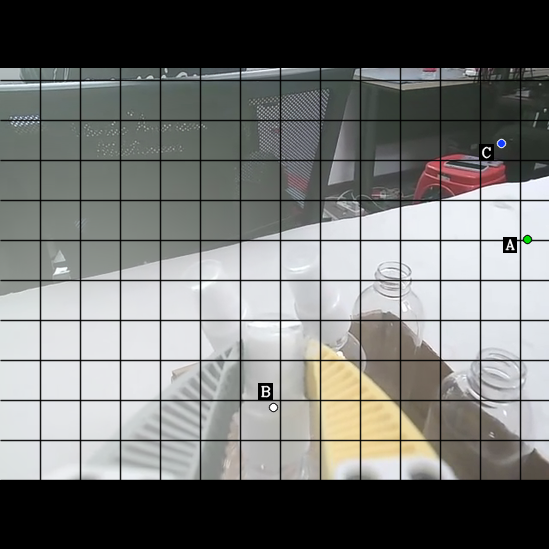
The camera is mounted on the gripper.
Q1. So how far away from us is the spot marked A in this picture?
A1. 17.7 inches

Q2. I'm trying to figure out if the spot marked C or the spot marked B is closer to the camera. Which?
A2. the spot marked B

